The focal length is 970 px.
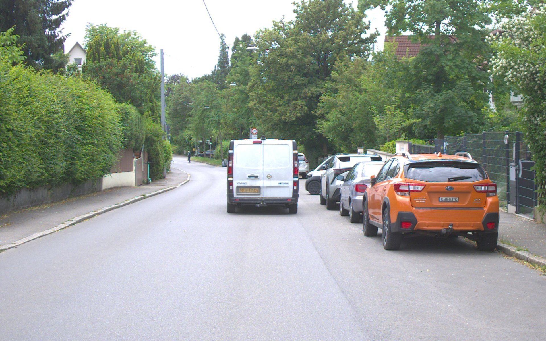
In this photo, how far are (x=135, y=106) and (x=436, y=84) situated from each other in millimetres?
12752

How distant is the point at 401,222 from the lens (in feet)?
50.4

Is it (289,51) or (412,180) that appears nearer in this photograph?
(412,180)

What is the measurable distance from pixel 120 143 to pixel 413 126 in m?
20.0

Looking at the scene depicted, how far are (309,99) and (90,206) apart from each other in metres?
46.7

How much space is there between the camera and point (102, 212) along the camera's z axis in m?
25.2

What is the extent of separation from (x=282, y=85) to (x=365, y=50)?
686cm

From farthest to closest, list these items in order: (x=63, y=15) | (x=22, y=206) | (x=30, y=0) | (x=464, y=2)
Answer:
(x=464, y=2) > (x=63, y=15) > (x=30, y=0) > (x=22, y=206)

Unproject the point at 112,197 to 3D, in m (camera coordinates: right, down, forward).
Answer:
(-5.39, 1.02, 33.08)

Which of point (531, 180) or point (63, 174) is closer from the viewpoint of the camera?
point (531, 180)

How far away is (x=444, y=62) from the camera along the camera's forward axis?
40784 mm

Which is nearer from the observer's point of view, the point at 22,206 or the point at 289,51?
the point at 22,206

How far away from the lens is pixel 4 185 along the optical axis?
2023cm

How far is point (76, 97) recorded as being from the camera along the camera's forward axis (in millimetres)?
27262

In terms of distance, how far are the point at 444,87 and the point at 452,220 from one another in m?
27.0

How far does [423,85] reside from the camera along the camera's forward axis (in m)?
41.8

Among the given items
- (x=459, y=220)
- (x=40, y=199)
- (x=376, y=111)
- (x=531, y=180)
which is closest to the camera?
(x=459, y=220)

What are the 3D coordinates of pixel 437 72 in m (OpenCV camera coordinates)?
(6.98, -3.98, 40.99)

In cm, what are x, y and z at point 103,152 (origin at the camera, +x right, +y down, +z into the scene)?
(-544, -46, 3153)

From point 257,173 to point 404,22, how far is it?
2023cm

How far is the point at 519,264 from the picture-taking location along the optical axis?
14.1m

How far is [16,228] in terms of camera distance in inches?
793

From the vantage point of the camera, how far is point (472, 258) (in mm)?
15027
